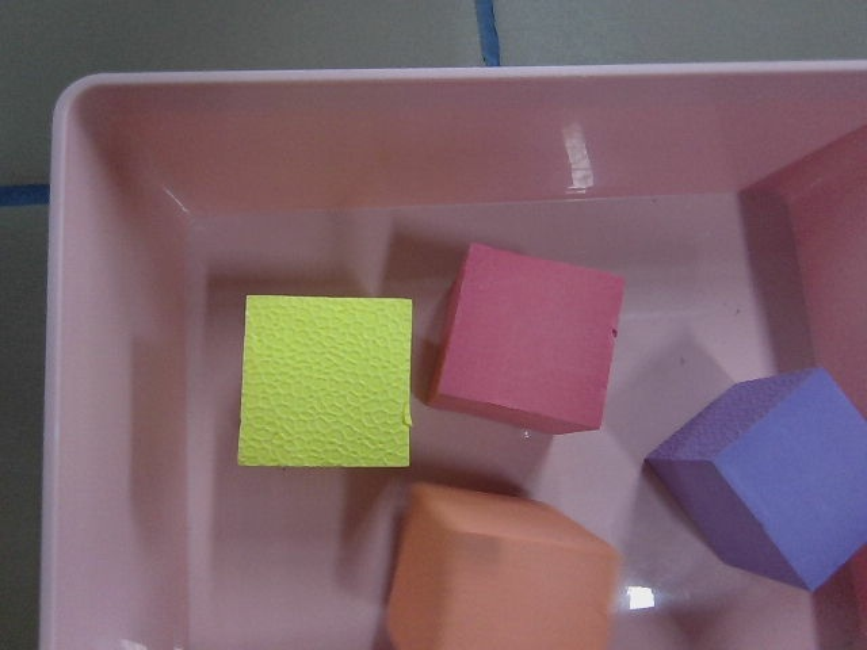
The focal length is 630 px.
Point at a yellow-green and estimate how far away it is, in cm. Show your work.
Pixel: (327, 359)
Edge pixels: (323, 465), (326, 298)
Span in pixels = sqrt((326 - 323)**2 + (465 - 298)**2) = 167 px
Real span ~ 6.0 cm
Depth = focal length * real span / span in pixels = 630 * 6.0 / 167 = 22.6 cm
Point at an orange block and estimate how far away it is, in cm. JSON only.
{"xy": [497, 572], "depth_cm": 20.4}
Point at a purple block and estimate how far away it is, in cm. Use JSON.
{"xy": [766, 467], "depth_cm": 23.8}
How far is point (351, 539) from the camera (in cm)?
27.8
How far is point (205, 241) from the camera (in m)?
0.295
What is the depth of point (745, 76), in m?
0.226
